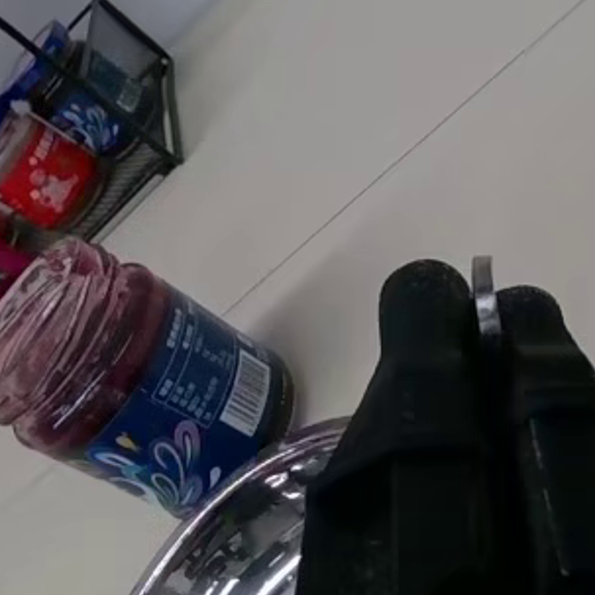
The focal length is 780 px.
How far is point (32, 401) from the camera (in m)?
0.214
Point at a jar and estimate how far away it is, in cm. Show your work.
Pixel: (105, 366)
Edge pixels: (76, 466), (187, 297)
Size in pixels = sqrt((187 - 76)^2 + (466 - 297)^2) = 202 px
Real size ≈ 5.9 cm
Depth = focal length * real size / size in pixels = 780 * 5.9 / 202 = 22.8 cm
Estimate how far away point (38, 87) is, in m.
0.490
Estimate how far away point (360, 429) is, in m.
0.072
